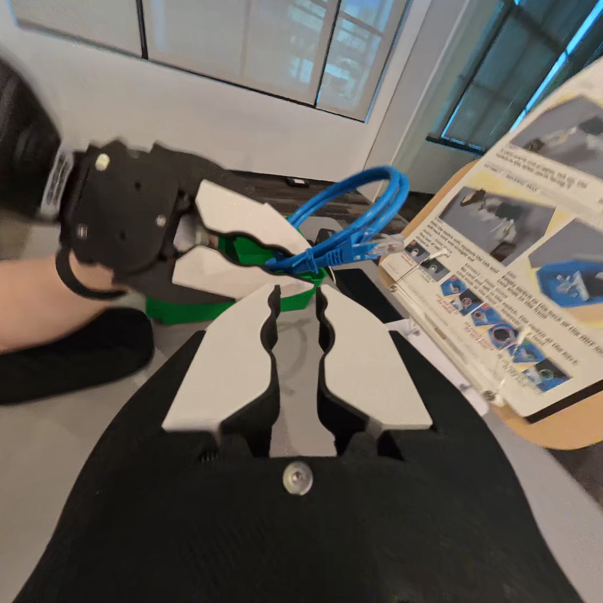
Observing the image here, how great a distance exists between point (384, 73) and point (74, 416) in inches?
146.25

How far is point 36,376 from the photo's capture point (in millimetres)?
304

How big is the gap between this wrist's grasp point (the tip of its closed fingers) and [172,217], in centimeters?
9.1

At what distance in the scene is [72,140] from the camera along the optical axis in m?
2.063

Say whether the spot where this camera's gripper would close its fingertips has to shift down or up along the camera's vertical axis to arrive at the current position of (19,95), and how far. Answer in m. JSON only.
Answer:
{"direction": "up", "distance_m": 0.055}

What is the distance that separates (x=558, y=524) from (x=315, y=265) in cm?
53.0

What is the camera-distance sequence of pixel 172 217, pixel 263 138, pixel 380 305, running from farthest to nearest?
1. pixel 263 138
2. pixel 380 305
3. pixel 172 217

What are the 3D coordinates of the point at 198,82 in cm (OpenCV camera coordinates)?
(-87.1, -184.1, 212.9)

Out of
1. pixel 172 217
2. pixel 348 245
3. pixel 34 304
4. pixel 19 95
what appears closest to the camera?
pixel 19 95

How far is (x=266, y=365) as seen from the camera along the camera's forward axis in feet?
0.264

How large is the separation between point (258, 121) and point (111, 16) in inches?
46.52

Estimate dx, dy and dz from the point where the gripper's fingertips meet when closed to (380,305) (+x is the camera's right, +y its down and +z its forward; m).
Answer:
(0.192, 0.017, 0.462)

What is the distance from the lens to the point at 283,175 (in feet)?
9.805

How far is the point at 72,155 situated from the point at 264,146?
3.020m

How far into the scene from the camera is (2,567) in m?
0.216

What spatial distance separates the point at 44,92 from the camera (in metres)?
1.823

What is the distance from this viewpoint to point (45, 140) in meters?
0.094

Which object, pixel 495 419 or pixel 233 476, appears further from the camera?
pixel 495 419

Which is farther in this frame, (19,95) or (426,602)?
(19,95)

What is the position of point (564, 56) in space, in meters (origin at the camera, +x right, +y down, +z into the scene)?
(3.694, -3.443, 3.553)

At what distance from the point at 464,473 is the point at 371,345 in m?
0.042

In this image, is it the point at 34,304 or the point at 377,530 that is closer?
the point at 377,530

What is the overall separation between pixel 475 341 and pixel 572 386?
3.73 inches

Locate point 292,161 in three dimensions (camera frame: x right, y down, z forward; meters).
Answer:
(-0.107, -1.620, 2.923)

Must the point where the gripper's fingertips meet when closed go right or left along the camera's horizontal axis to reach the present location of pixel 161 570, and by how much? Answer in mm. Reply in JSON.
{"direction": "left", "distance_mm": 20}

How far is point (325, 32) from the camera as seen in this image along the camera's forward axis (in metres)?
2.310

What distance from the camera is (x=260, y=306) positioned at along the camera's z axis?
10.9 cm
